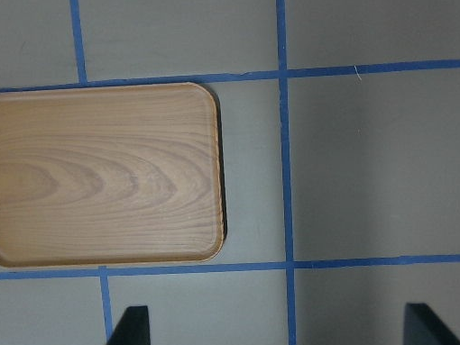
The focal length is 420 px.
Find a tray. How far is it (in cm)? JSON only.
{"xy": [104, 175], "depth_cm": 52.6}
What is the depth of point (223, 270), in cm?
54.0
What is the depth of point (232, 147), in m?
0.517
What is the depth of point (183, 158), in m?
0.519
